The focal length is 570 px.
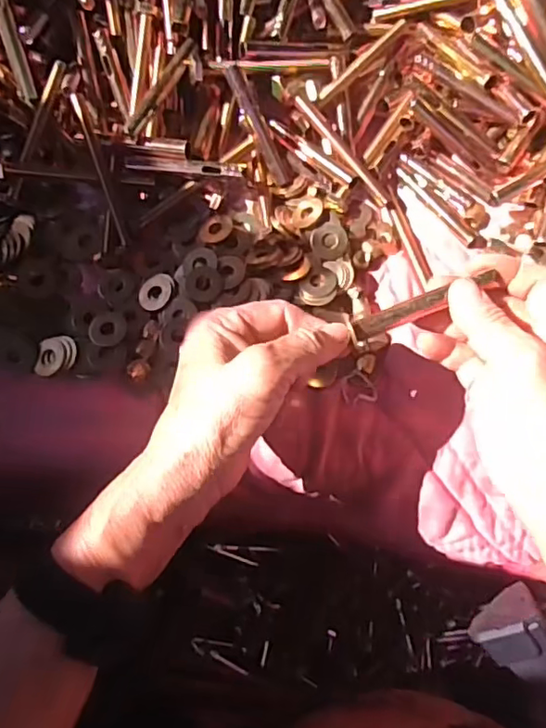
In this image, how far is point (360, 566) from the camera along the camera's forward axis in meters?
0.649

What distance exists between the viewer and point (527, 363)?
0.261m

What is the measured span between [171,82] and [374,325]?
0.235 metres

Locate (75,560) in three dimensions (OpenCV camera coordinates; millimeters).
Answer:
(-86, 86, 250)

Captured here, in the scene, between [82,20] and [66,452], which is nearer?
[66,452]

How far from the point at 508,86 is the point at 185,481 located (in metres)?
0.332

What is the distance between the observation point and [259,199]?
406 mm

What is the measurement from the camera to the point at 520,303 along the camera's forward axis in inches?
12.03

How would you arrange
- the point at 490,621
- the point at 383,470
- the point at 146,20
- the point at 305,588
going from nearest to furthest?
the point at 490,621 < the point at 383,470 < the point at 146,20 < the point at 305,588

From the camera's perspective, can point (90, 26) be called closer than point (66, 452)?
No

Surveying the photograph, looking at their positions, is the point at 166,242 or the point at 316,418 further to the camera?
the point at 166,242

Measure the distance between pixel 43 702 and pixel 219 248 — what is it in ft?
0.921

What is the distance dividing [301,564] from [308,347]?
458 millimetres

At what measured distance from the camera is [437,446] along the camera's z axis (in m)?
0.352

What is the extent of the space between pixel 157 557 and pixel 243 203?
0.257 m

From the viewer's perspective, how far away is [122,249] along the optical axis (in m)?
0.390

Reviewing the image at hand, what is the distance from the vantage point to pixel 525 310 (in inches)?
11.90

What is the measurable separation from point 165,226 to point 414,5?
0.239 m

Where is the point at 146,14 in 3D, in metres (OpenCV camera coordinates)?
(-0.086, -0.238, 0.391)

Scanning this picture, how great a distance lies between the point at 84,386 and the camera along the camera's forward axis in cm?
36.6

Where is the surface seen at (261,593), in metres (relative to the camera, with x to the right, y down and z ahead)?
(-0.012, 0.268, 0.660)

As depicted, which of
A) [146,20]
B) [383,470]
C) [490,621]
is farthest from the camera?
[146,20]

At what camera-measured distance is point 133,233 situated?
15.62 inches
